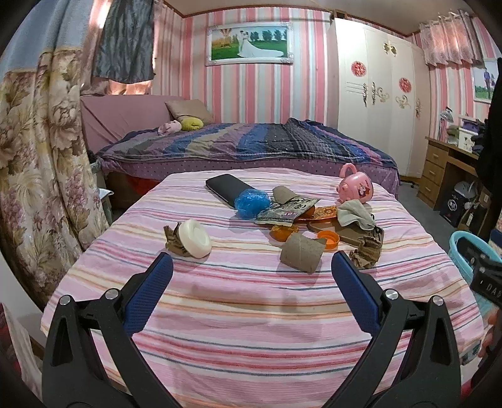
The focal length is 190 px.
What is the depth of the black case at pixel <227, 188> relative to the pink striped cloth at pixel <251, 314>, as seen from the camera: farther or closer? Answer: farther
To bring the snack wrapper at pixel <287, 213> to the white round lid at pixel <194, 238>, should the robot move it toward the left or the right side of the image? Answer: left
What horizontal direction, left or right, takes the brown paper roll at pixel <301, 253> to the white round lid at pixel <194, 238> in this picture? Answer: left
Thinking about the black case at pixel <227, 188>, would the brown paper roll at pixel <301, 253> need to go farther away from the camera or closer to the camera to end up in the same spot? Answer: farther
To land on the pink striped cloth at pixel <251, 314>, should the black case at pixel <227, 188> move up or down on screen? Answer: down
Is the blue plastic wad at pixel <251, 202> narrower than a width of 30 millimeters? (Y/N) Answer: N
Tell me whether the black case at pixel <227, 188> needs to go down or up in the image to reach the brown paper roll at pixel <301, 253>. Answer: down
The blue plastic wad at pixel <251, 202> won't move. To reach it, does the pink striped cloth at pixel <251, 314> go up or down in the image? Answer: up
